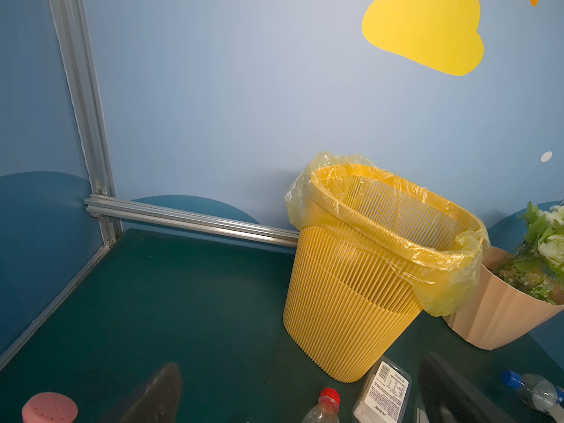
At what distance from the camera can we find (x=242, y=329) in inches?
17.53

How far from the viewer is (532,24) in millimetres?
438

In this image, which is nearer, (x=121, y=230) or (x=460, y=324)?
(x=460, y=324)

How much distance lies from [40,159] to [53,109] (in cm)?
8.0

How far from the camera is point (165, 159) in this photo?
1.790 feet

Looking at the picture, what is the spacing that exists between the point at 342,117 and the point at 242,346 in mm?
464

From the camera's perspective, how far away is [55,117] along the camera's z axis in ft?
1.439

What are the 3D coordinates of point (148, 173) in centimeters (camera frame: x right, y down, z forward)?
(-29.8, -7.6, 56.2)

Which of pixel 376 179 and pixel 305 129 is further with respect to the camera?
pixel 305 129

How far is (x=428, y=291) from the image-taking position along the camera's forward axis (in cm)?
26.0

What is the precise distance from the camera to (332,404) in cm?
33.5

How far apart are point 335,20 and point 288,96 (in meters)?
0.136

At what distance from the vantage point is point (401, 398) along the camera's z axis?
35.7 cm

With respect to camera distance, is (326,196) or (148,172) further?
(148,172)

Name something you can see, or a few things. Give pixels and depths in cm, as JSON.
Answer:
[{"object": "bin", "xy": [346, 322], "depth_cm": 34.3}]

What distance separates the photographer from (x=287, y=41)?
444 millimetres

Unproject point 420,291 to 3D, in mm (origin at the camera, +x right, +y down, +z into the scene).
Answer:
(164, 88, 263)

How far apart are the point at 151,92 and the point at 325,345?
534 millimetres
